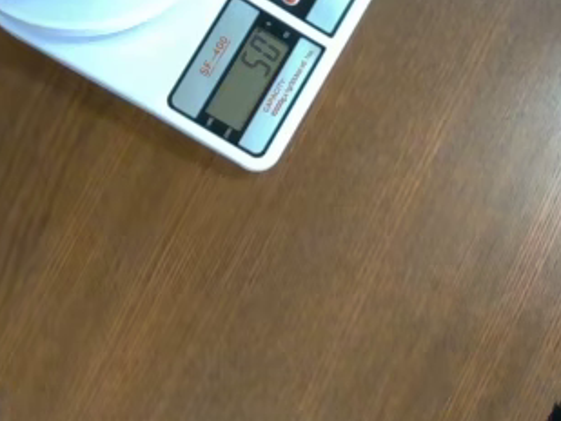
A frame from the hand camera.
distance camera the surface at (278, 336)
A rough figure will do.
=> 30 cm
Estimate how far from the lens the surface at (423, 305) is. A rough figure will do.
=> 30 cm
How long would a straight line from the surface at (367, 147) to the surface at (423, 305) be? A rough figure will do.
=> 9 cm
What's the as-the-crow-flies distance from the surface at (111, 111) to the surface at (111, 71)? A rough figure will do.
=> 3 cm
